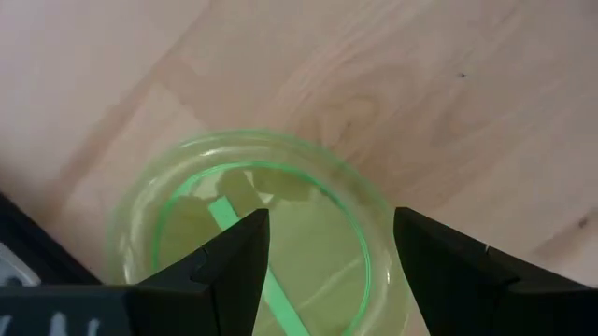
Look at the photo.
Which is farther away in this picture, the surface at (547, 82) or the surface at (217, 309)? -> the surface at (547, 82)
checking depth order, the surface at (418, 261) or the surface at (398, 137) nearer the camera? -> the surface at (418, 261)
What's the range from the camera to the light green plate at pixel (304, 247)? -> about 16.0 cm
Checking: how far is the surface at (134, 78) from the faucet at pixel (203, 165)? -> This photo doesn't show any faucet.
